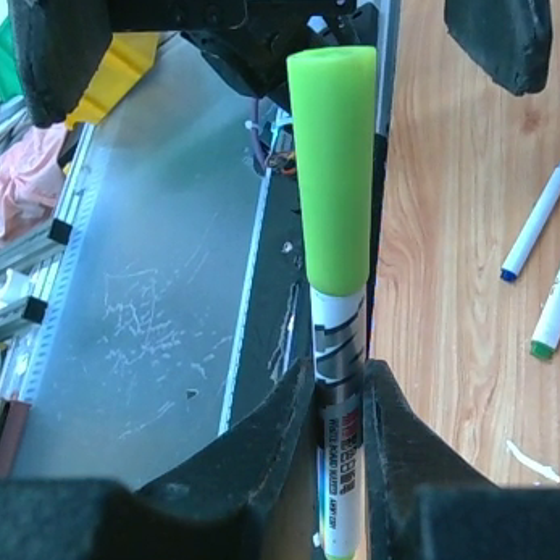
**Question:** Planning a pinch grasp: is the green cap located at (333, 79) narrower than the 0.026 metres finger gap? Write 1 for yes and 0 for no.
**Answer:** 1

**Question:** Please report the distance between the lens and the green cap located at (333, 79). Use m. Roughly is fine.
**Answer:** 0.08 metres.

